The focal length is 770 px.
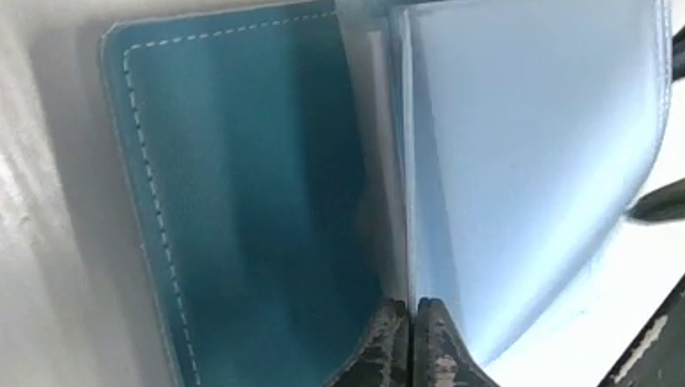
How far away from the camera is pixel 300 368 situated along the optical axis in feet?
0.543

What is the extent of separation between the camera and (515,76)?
170 mm

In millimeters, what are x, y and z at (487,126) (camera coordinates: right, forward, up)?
(32, 168, 15)

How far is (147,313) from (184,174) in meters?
0.027

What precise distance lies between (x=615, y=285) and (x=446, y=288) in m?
0.134

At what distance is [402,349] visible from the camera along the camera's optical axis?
0.375 feet

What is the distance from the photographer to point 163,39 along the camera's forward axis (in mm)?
140

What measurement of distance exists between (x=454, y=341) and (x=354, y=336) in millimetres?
64

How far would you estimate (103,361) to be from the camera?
141 mm

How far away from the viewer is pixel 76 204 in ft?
0.446

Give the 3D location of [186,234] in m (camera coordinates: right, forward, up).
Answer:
(-0.028, 0.145, -0.008)

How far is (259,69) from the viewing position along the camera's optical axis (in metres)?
0.154

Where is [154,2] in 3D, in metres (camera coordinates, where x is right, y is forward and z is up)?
(-0.033, 0.143, 0.034)

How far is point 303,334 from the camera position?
0.543 ft

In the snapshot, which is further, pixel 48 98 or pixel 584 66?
pixel 584 66

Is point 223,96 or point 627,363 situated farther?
point 627,363

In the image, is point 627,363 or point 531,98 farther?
point 627,363

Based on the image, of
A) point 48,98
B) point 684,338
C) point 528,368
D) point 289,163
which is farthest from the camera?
point 684,338

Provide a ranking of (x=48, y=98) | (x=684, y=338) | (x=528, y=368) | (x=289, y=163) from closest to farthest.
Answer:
(x=48, y=98), (x=289, y=163), (x=528, y=368), (x=684, y=338)

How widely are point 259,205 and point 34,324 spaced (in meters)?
0.046

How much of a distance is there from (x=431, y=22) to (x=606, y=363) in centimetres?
17.3

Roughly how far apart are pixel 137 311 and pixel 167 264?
0.036 feet

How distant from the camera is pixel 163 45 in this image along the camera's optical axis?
0.140 m
